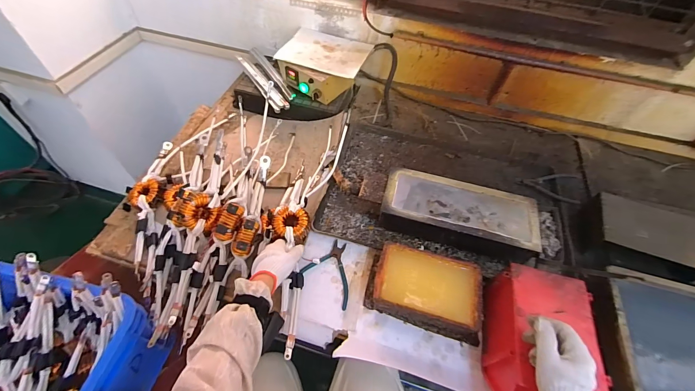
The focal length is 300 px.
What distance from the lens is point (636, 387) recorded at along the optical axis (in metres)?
0.517

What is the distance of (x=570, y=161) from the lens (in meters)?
0.965

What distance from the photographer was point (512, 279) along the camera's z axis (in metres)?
0.559

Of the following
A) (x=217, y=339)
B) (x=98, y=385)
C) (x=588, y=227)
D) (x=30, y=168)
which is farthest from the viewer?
(x=30, y=168)

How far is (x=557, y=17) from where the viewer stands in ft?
2.663

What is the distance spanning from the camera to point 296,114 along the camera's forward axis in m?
0.920

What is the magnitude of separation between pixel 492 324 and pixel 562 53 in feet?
2.553

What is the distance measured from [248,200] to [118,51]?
944mm

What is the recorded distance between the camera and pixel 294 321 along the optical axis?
580 mm

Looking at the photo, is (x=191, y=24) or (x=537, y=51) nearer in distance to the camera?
(x=537, y=51)

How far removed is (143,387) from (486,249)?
2.573ft

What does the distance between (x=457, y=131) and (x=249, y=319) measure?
2.761 feet

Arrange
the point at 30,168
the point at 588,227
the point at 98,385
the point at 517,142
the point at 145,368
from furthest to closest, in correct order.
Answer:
1. the point at 30,168
2. the point at 517,142
3. the point at 588,227
4. the point at 145,368
5. the point at 98,385

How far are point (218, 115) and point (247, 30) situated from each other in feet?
1.096

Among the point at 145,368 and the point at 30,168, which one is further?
the point at 30,168

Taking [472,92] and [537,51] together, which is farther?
[472,92]

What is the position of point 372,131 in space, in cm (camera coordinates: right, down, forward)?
(7.5, -19.7, 93.3)

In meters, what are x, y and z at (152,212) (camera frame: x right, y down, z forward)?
(-0.475, 0.042, 0.743)

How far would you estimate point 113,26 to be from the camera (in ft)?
3.762

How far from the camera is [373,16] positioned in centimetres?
91.9

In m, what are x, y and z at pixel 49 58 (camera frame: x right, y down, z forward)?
(-0.962, -0.444, 0.984)

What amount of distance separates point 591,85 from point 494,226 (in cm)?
63.1

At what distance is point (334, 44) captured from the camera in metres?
0.977
